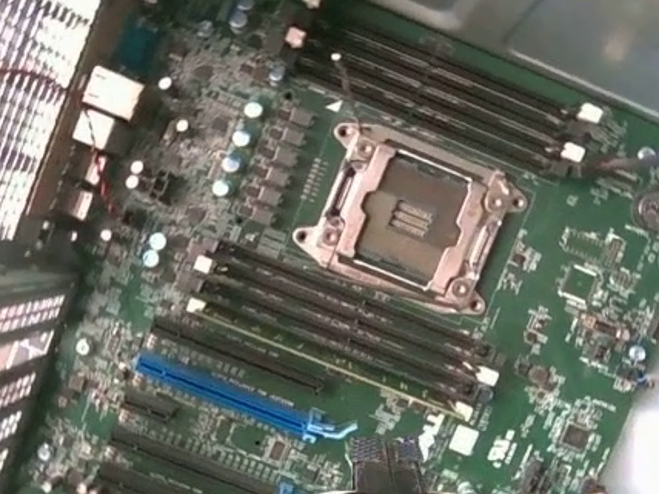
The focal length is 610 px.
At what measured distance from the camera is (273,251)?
1.013 feet

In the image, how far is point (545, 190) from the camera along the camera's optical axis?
0.307m

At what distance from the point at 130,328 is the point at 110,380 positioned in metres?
0.029

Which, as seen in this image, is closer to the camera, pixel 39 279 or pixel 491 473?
pixel 39 279

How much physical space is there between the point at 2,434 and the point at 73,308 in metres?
0.067

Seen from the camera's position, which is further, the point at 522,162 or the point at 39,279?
the point at 522,162

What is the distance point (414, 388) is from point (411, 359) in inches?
0.61

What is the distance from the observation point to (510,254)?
0.307 metres

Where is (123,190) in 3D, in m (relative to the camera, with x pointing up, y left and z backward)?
(0.028, 0.103, -0.309)

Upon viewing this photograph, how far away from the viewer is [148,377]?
0.310 meters

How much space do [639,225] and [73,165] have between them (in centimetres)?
28.3

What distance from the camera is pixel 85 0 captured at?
0.853ft

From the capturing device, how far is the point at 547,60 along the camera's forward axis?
0.292 metres

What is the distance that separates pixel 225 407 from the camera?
31.1 cm

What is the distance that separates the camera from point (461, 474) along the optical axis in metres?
0.308

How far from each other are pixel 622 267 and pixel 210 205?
21.4cm

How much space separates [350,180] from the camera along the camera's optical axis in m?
0.304

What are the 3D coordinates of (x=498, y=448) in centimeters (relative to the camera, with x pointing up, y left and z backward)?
(-10.5, -8.7, -30.7)

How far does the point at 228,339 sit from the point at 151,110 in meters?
0.120

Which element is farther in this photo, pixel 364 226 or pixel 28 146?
pixel 364 226

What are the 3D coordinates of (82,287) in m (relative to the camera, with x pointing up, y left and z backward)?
(-0.021, 0.126, -0.311)
